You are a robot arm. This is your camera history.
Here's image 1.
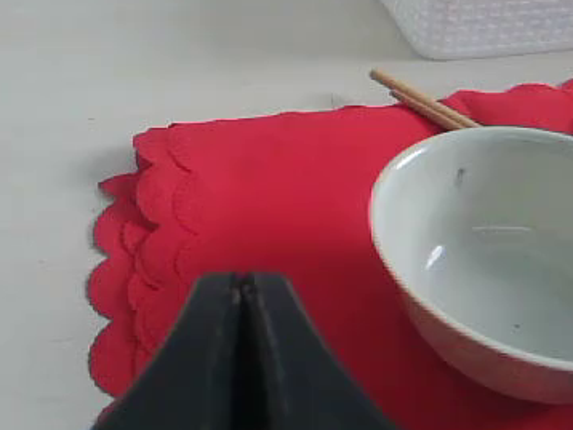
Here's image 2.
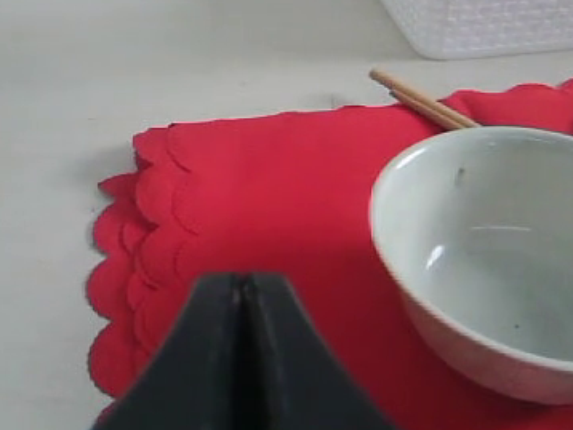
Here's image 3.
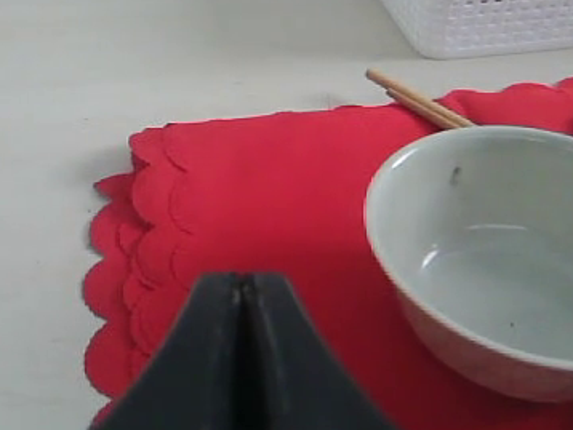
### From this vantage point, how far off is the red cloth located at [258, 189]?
Somewhere near 39.3 centimeters.

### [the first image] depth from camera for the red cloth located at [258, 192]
I'd estimate 39.2 centimeters.

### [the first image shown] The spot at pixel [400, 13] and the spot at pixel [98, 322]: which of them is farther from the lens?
The farther one is the spot at pixel [400, 13].

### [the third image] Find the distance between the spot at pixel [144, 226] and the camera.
37.8 centimeters from the camera.

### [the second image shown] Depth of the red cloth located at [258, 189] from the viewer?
The depth is 39.3 centimeters.

